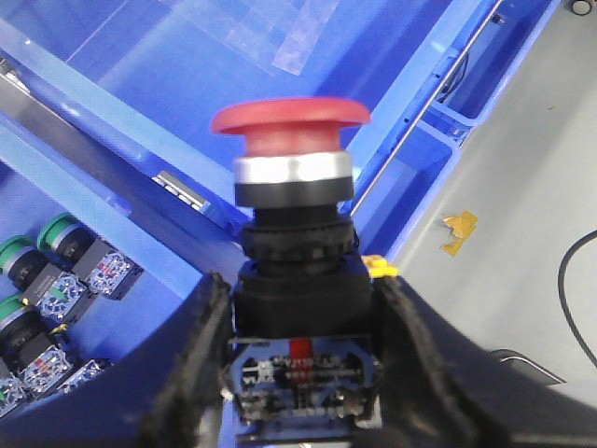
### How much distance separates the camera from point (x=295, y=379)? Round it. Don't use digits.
Eleven centimetres.

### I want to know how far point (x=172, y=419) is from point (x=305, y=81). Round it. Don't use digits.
Forty-two centimetres.

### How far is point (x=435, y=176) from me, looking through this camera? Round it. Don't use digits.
Eighty-nine centimetres.

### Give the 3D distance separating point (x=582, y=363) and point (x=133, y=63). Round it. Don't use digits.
One hundred fourteen centimetres.

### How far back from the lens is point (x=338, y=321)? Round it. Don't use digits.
Ten centimetres.

